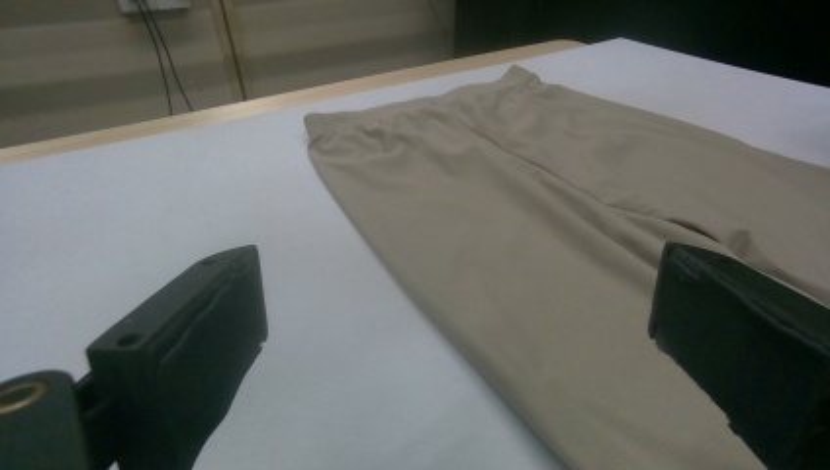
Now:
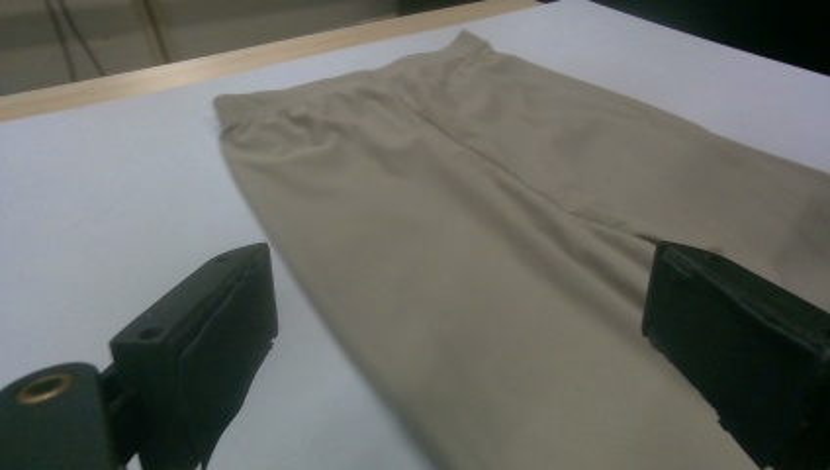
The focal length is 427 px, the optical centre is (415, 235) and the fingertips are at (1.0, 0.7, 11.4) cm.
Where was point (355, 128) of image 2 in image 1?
[419, 139]
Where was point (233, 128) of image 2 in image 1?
[319, 138]
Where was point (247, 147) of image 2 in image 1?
[330, 153]
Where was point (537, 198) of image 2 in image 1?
[577, 194]
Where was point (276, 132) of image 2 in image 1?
[354, 142]
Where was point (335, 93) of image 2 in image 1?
[402, 113]
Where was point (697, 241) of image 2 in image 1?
[726, 225]
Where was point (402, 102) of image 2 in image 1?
[459, 121]
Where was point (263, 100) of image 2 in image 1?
[344, 118]
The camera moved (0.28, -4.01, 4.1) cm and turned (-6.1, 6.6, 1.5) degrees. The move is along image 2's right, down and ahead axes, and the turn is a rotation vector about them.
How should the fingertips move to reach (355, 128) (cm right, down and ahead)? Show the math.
Same point in image 1: (419, 139)
Lens distortion: small
With the camera's turn undone = (419, 139) rotated by (6.1, -6.6, -1.5) degrees = (366, 90)
Shift in y = 90 - 128 = -38 px
Pixels from centre = 90 - 235 = -145 px
Depth = (focal length * move down - pixels from centre * move ahead) / shift = (427 * (-4.01) - (-145) * 4.1) / (-38) = (-1712.27 - (-594.5)) / (-38) = -1117.77 / (-38) = 29.4 cm
Right of the camera = (x - centre x) * depth / focal length = (355 - 415) * 29.4 / 427 = -4.1 cm
Down from the camera = (y - centre y) * depth / focal length = (128 - 235) * 29.4 / 427 = -7.4 cm
Offset = (right, down, depth) - fingertips = (-4.1, -7.4, 29.4) - (1.0, 0.7, 11.4) = (-5.1, -8.1, 18.0) cm
Between the fingers? no
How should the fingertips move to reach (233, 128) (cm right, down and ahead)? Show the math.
Same point in image 1: (319, 138)
Lens distortion: small
With the camera's turn undone = (319, 138) rotated by (6.1, -6.6, -1.5) degrees = (258, 88)
Shift in y = 88 - 128 = -40 px
Pixels from centre = 88 - 235 = -147 px
Depth = (focal length * move down - pixels from centre * move ahead) / shift = (427 * (-4.01) - (-147) * 4.1) / (-40) = (-1712.27 - (-602.7)) / (-40) = -1109.57 / (-40) = 27.7 cm
Right of the camera = (x - centre x) * depth / focal length = (233 - 415) * 27.7 / 427 = -11.8 cm
Down from the camera = (y - centre y) * depth / focal length = (128 - 235) * 27.7 / 427 = -6.9 cm
Offset = (right, down, depth) - fingertips = (-11.8, -6.9, 27.7) - (1.0, 0.7, 11.4) = (-12.8, -7.6, 16.3) cm
Between the fingers? no
